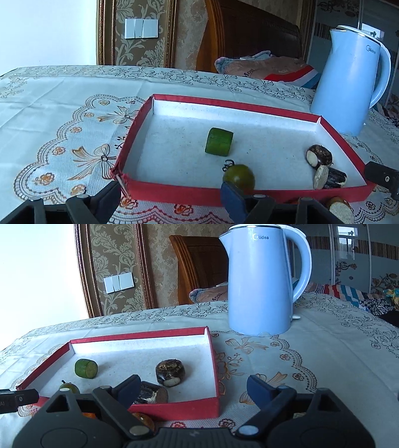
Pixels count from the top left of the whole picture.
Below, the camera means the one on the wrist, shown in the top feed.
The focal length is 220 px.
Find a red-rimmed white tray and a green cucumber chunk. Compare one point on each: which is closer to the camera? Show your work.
Red-rimmed white tray: pixel (240, 107), depth ≈ 34.7 cm
Green cucumber chunk: pixel (218, 141), depth ≈ 25.8 cm
Comparison: 25.8 < 34.7
Closer: green cucumber chunk
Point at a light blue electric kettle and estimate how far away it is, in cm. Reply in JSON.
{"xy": [349, 84], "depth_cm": 34.1}
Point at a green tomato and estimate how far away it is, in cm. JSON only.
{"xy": [239, 177], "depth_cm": 19.6}
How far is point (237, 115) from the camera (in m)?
0.351
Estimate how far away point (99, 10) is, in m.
0.732
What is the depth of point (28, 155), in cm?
23.9
